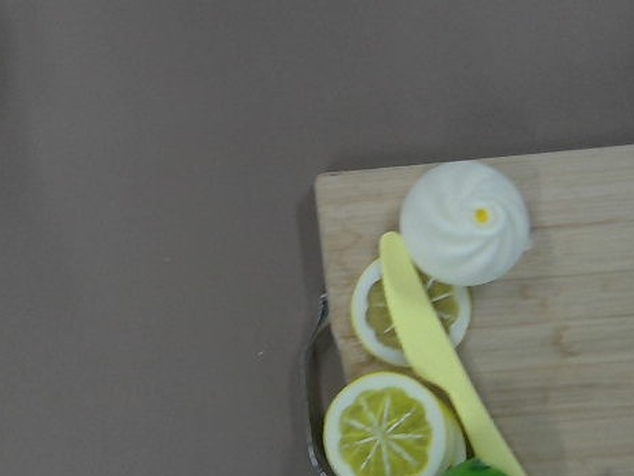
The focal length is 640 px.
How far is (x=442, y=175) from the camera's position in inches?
11.68

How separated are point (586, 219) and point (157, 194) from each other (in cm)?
21.9

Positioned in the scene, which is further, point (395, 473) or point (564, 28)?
point (564, 28)

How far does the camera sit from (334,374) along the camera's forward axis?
332mm

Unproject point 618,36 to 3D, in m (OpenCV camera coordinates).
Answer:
(0.159, -0.107, 0.352)

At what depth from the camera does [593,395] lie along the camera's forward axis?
0.320m

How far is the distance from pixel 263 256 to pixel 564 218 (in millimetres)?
153

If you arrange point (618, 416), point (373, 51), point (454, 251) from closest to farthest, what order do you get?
point (454, 251) → point (618, 416) → point (373, 51)

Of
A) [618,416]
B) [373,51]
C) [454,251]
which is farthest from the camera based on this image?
[373,51]

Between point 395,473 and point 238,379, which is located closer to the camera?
point 395,473

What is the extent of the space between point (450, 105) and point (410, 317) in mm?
117

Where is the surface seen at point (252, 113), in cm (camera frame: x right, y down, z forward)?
(-3.5, -6.7, 34.3)

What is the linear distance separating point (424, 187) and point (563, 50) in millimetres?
123

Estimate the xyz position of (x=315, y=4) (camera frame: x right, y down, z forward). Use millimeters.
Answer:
(-1, -126, 349)

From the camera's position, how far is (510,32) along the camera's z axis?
0.351 m

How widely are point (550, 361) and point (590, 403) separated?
0.028 metres

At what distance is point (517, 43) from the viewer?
1.149 ft

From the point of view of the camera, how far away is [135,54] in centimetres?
34.4

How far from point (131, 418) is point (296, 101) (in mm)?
189

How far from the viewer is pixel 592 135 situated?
0.346m

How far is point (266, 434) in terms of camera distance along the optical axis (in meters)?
0.328

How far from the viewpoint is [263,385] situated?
0.330m

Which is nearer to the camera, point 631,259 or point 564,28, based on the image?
point 631,259
